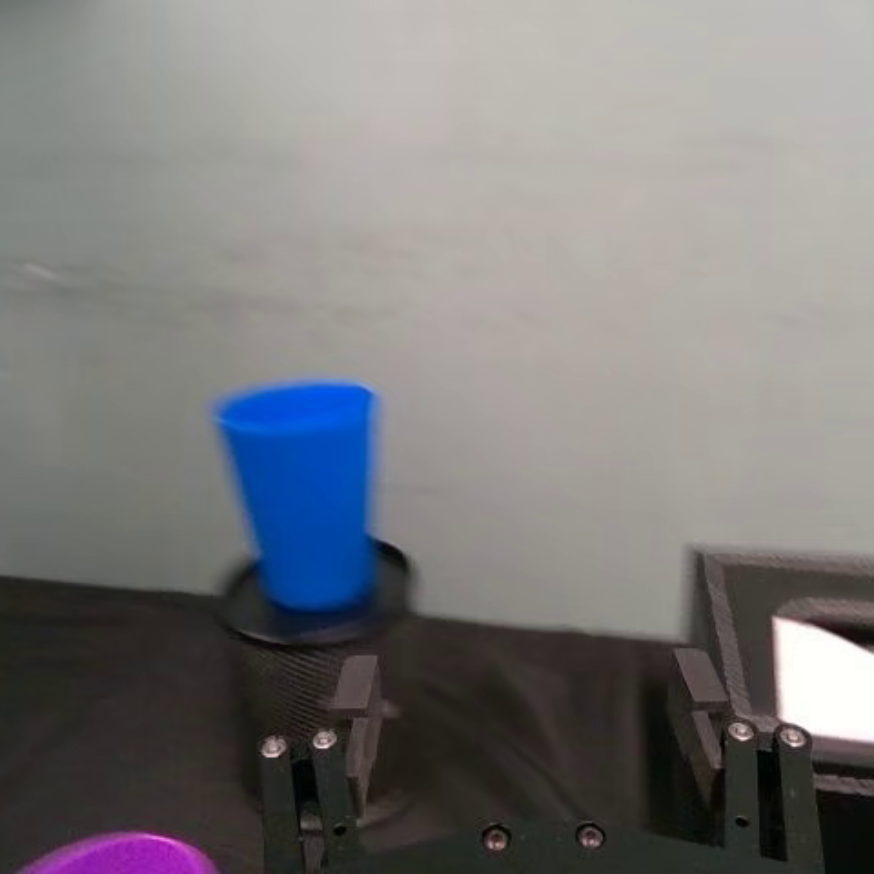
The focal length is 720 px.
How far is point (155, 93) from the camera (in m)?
0.66
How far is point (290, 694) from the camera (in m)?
0.28
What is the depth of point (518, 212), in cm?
64.1
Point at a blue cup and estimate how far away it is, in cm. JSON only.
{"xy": [299, 437], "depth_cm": 25.8}
